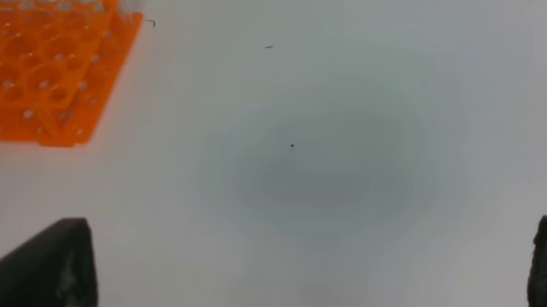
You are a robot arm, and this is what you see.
Distance from the fingertips to the rack @ (50, 63): 42.0 centimetres.
